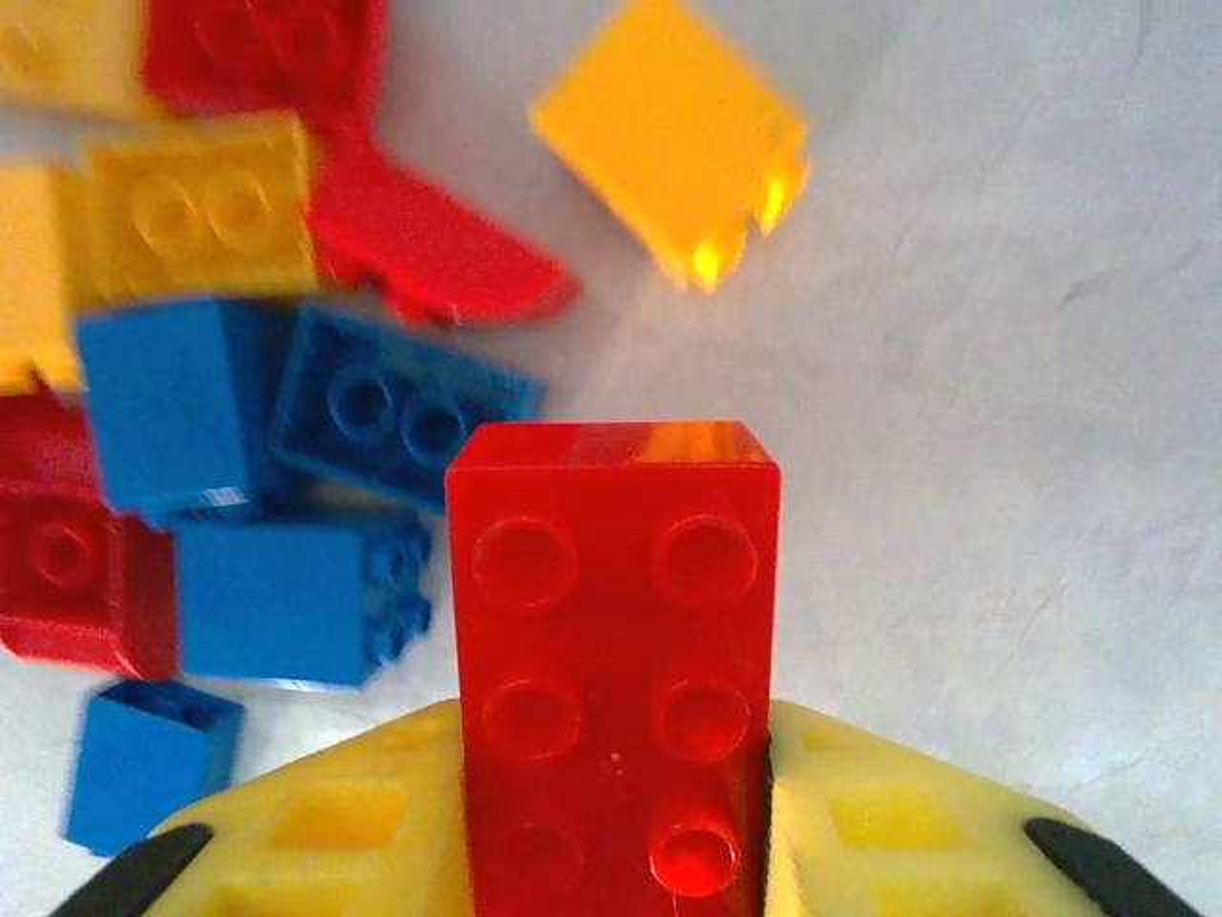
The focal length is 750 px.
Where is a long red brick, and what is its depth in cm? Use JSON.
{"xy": [611, 610], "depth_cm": 7.1}
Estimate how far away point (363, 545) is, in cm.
14.5
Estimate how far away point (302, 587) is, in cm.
14.5
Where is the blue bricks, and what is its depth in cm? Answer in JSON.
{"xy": [285, 595], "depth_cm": 14.6}
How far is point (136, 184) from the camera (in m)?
0.15
